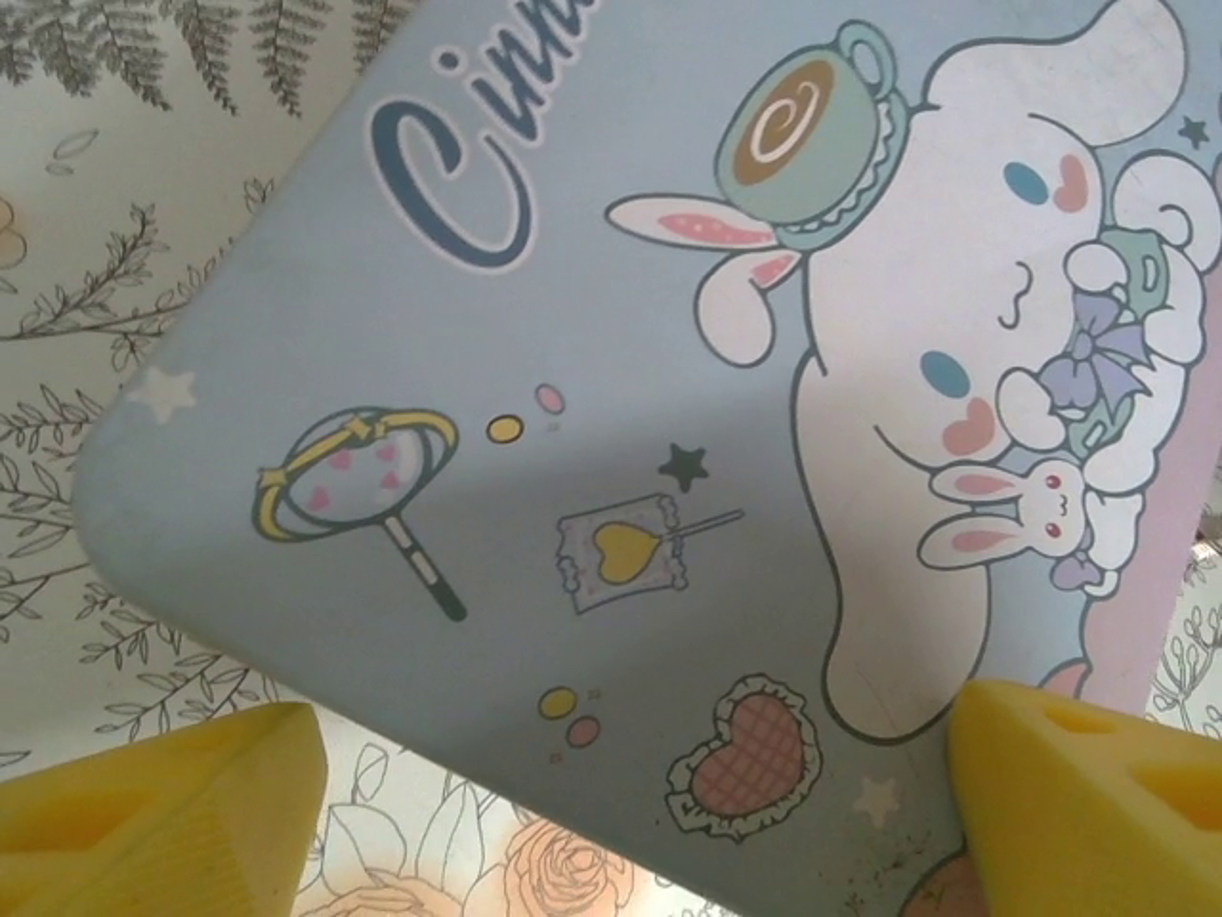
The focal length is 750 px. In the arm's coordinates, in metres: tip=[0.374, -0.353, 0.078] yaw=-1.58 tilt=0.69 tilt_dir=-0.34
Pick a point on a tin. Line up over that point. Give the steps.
Tin: at (573, 344)
Where the gripper would land: (631, 731)
Error right in the image ~ -0.010 m
Error up in the image ~ 0.046 m
Image right, in the arm's axes = (cos(yaw), sin(yaw)) = (cos(-1.58), sin(-1.58)) = (-0.009, -1.000)
Image up, in the arm's axes = (-sin(yaw), cos(yaw)) = (1.000, -0.009)
Move = error right * image right + error up * image up = -0.010 * (-0.009, -1.000) + 0.046 * (1.000, -0.009) = (0.046, 0.010) m
Goal = tip + move = (0.374, -0.353) + (0.046, 0.010) = (0.420, -0.343) m
Distance to move = sqrt(0.046**2 + 0.010**2) = 0.047 m
Lined up before the move (within 0.02 m)? 0.047 >= 0.02, so no
